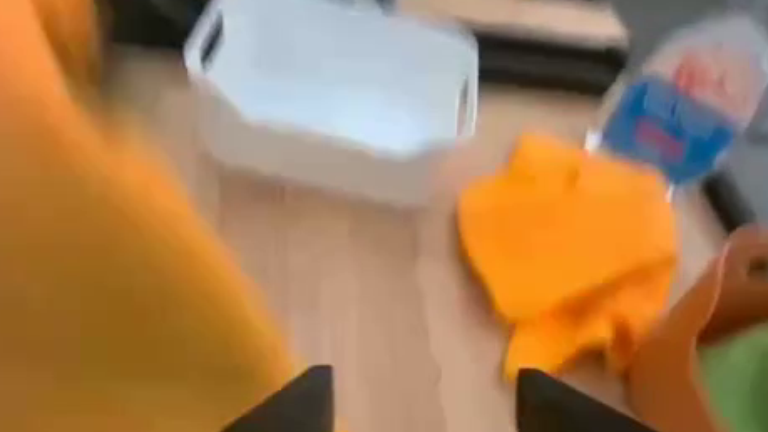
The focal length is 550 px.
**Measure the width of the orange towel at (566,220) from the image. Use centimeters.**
Maybe 15.5cm.

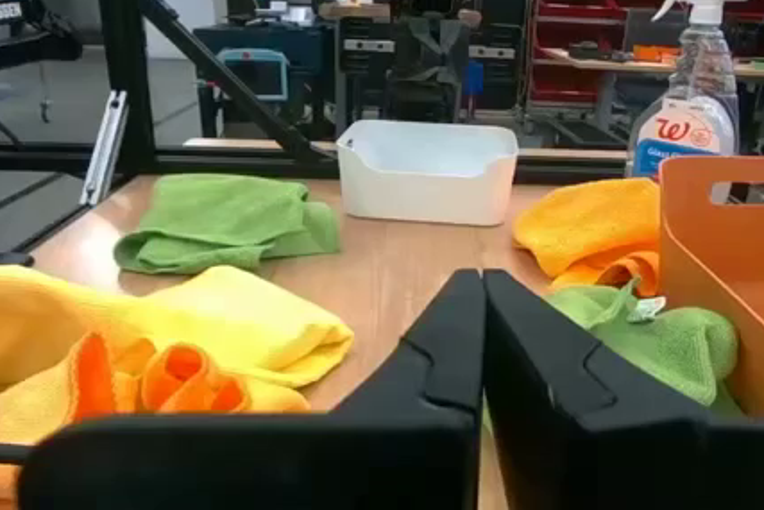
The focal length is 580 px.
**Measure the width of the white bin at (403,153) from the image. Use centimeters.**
Maybe 17.7cm.

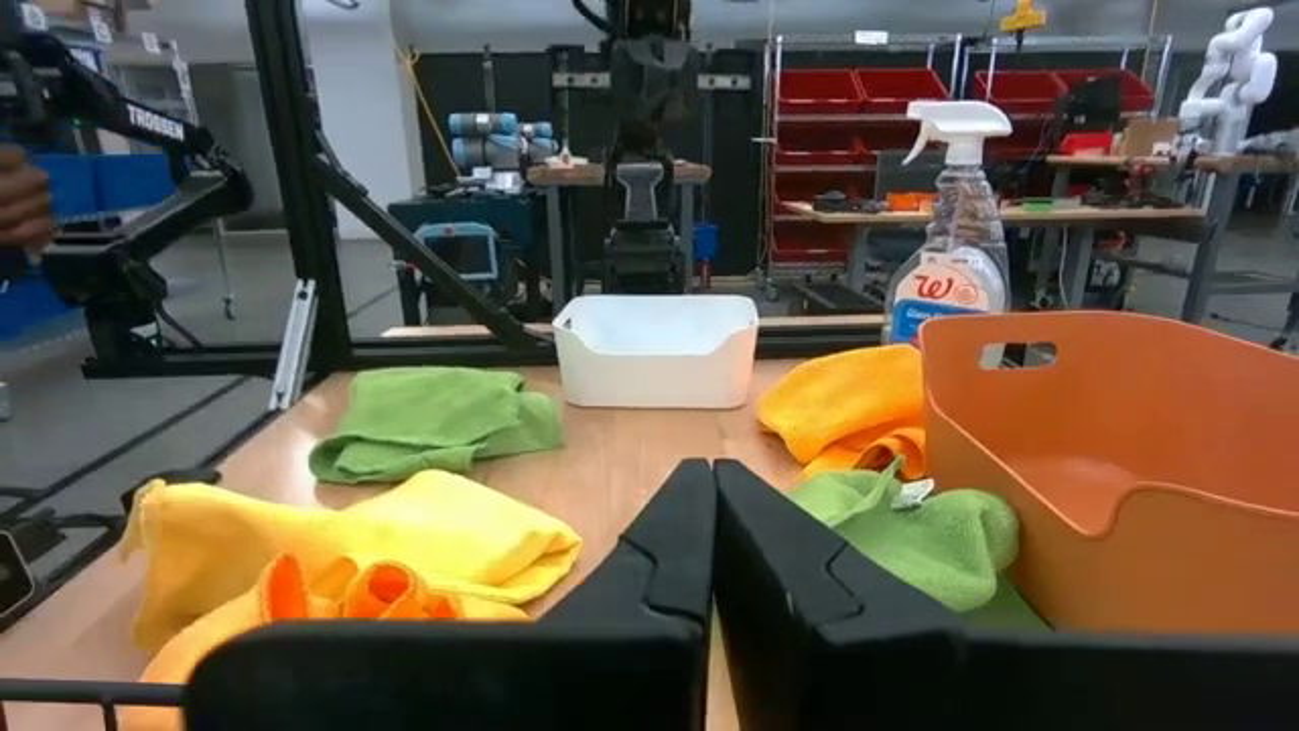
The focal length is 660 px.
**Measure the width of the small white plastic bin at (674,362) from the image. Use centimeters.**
Maybe 17.7cm.

